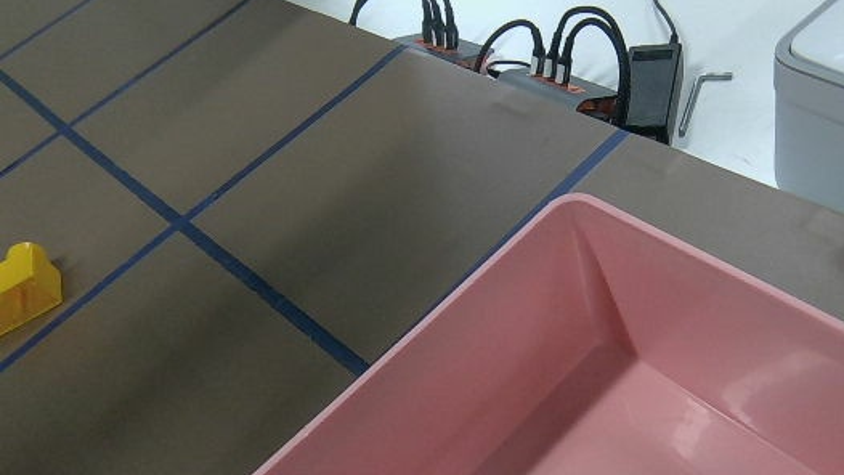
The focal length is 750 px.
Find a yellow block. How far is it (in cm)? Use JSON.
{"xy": [29, 281], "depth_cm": 52.3}
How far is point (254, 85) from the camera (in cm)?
66.0
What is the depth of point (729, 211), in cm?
44.0
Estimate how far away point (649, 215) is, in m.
0.454
